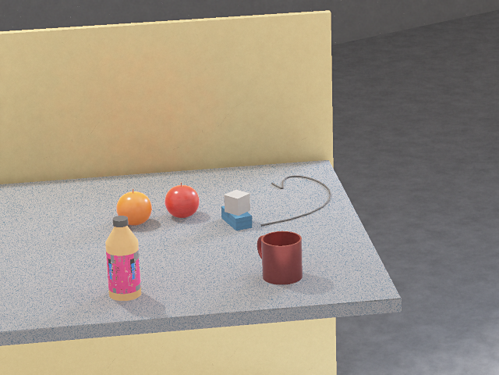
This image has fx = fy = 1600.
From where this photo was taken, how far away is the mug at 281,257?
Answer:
~3.19 m.
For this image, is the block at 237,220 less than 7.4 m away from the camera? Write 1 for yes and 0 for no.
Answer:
1
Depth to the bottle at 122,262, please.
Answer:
~3.14 m.
